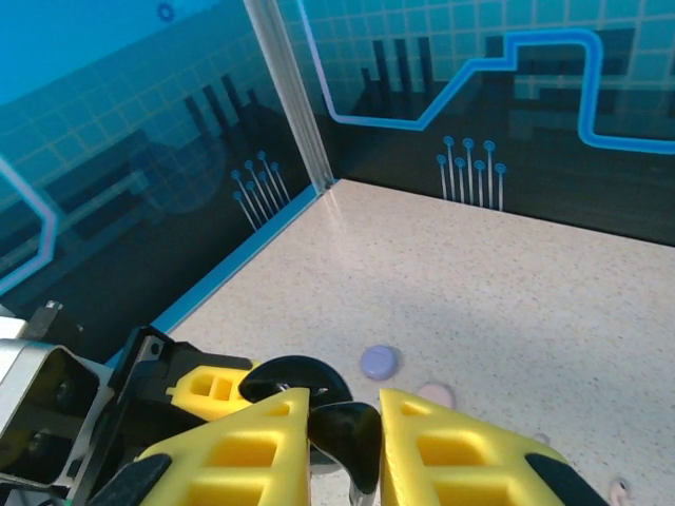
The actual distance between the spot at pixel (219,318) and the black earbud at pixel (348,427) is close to 67.4cm.
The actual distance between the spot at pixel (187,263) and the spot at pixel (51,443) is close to 69.1cm.
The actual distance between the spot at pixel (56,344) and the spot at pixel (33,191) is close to 56.1cm.
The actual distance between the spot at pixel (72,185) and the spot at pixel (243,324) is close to 34.1cm.
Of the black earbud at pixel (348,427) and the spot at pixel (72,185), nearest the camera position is the black earbud at pixel (348,427).
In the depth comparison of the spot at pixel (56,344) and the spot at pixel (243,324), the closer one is the spot at pixel (56,344).
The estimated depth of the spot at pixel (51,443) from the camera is 14.8cm.
